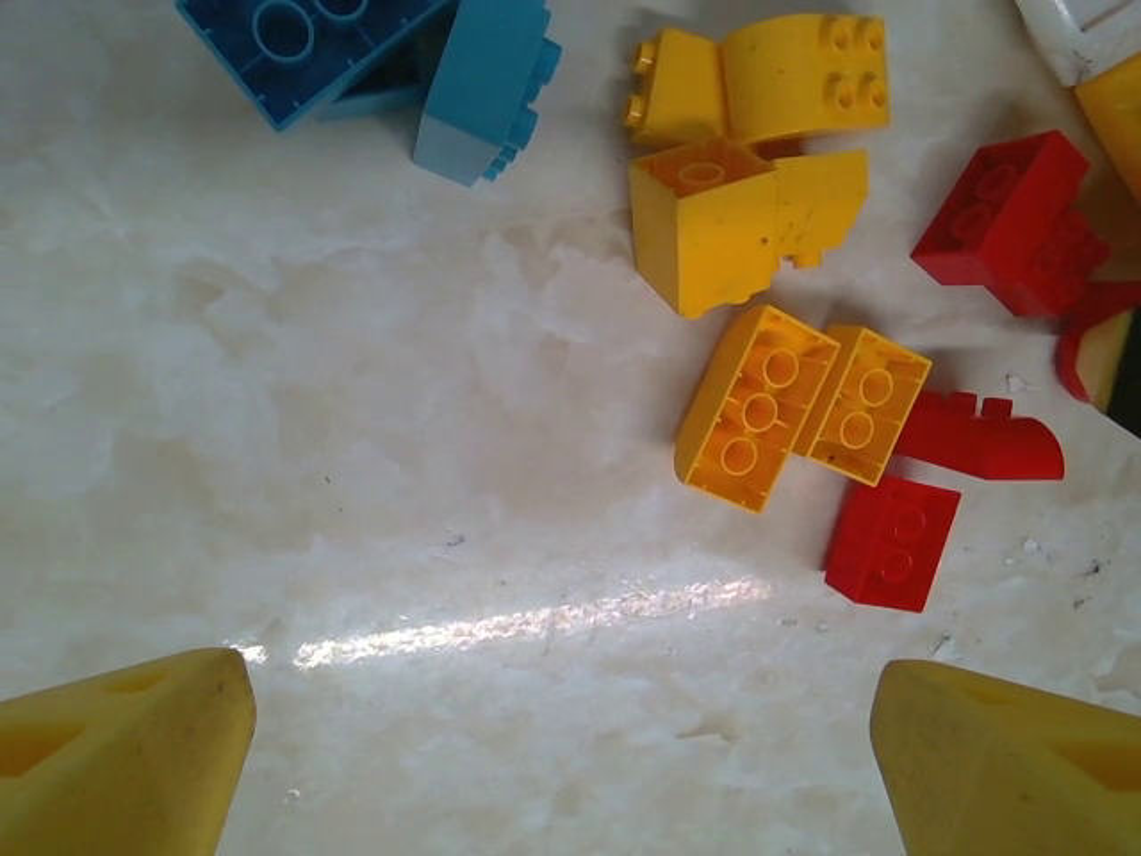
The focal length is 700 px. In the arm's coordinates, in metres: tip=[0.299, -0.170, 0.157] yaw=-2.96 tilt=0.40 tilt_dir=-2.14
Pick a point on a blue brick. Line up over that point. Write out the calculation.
Blue brick: pixel (501, 57)
Going straight down, the gripper lands at: (443, 466)
Offset right in the image ≈ 0.008 m
Offset up in the image ≈ 0.105 m
Image right, in the arm's axes = (cos(yaw), sin(yaw)) = (cos(-2.96), sin(-2.96)) = (-0.984, -0.181)
Image up, in the arm's axes = (-sin(yaw), cos(yaw)) = (0.181, -0.984)
Move = offset right · image right + offset up · image up = 0.008 · (-0.984, -0.181) + 0.105 · (0.181, -0.984) = (0.011, -0.105) m
Goal = tip + move = (0.299, -0.170) + (0.011, -0.105) = (0.310, -0.275) m
Length of the move = √(0.011² + (-0.105)²) = 0.106 m
Lined up before the move (within 0.02 m)? 0.106 ≥ 0.02, so no
